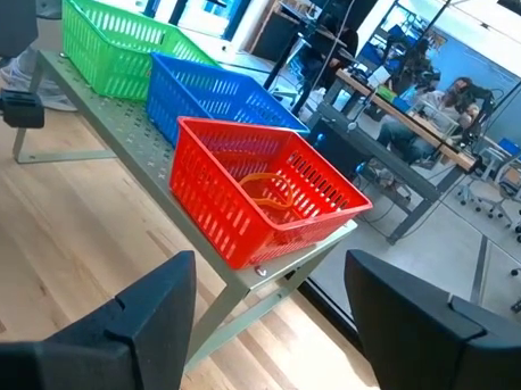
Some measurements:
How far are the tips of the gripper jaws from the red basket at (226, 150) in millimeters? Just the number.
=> 213
